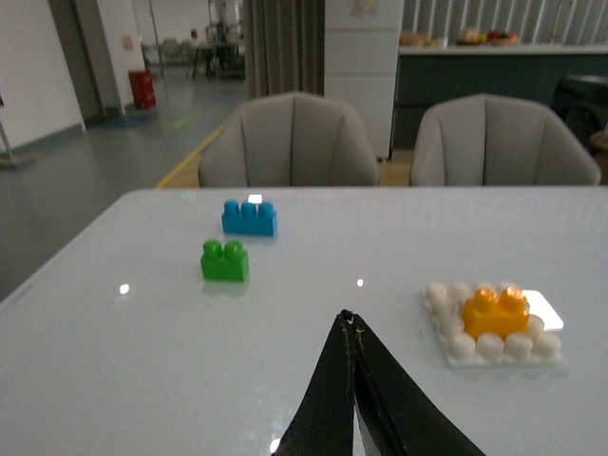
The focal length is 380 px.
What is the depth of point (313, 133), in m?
1.027
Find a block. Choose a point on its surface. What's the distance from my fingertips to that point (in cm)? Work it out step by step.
Where the fingertips would meet: at (337, 313), depth ≈ 10.2 cm
Block: at (250, 220), depth ≈ 67.8 cm
Ahead = object depth - fingertip depth = 67.8 - 10.2 = 57.6 cm
Right of the fingertips ≈ -10.5 cm
Down from the fingertips ≈ -4.4 cm
Total distance = √(ahead² + right² + down²) = √(57.6² + (-10.5)² + (-4.4)²) = 58.7 cm
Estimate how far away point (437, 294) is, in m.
0.491
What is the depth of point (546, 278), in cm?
56.1
